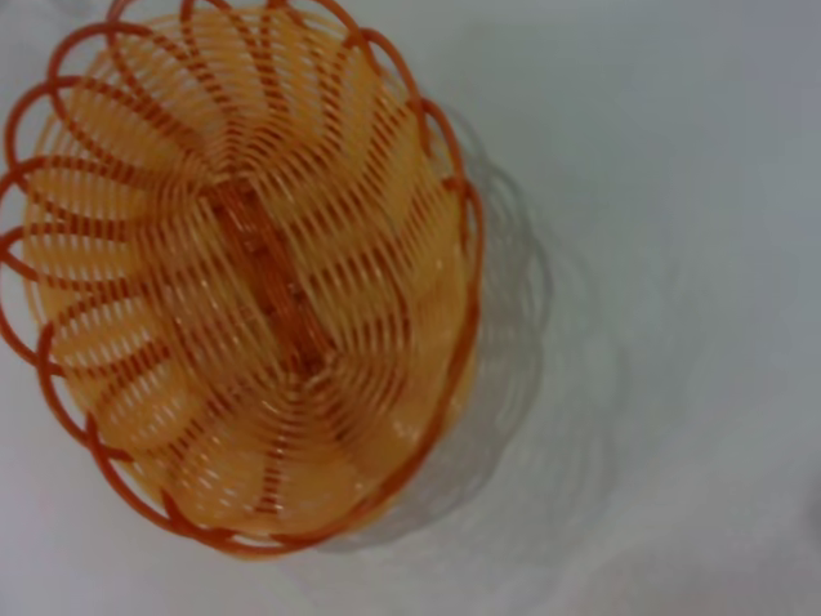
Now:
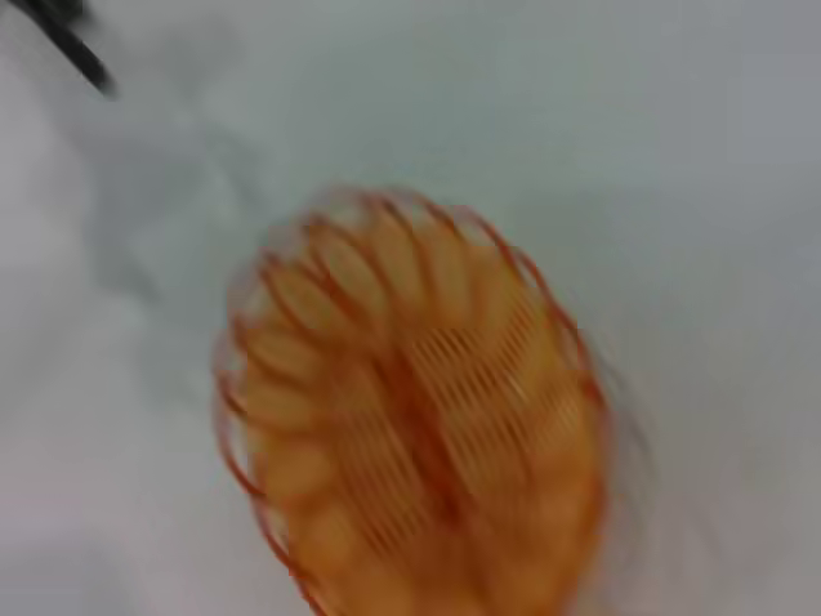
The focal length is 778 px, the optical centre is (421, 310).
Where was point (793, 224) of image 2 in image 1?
out of view
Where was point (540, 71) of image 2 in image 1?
out of view
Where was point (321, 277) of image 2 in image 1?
[131, 98]
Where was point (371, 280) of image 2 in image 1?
[199, 97]
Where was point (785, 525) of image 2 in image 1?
[718, 340]
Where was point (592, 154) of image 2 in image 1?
out of view
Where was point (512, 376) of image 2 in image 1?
[381, 199]
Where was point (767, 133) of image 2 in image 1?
out of view
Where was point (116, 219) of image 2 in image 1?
out of view
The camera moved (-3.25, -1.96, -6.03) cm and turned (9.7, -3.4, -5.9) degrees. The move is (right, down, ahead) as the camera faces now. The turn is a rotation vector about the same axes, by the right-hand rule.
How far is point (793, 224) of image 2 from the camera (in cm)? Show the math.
Match in image 1: out of view, so can't triangulate
Estimated depth: about 35.0 cm
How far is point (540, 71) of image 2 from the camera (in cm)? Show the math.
Match in image 1: out of view, so can't triangulate
Estimated depth: about 42.8 cm
